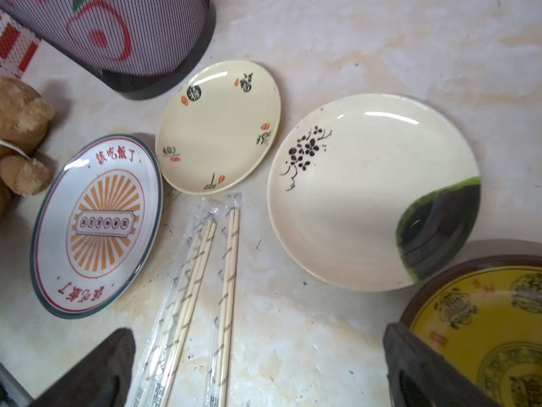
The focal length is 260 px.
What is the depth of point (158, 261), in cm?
27.3
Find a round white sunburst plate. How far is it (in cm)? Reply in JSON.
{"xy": [97, 223], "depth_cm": 31.4}
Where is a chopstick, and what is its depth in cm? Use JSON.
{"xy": [234, 220], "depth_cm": 25.3}
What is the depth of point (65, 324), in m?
0.294
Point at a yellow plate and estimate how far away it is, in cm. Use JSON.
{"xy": [512, 316], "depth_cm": 16.2}
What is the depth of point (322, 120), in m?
0.243
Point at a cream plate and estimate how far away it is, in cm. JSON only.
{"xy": [219, 125], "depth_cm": 29.8}
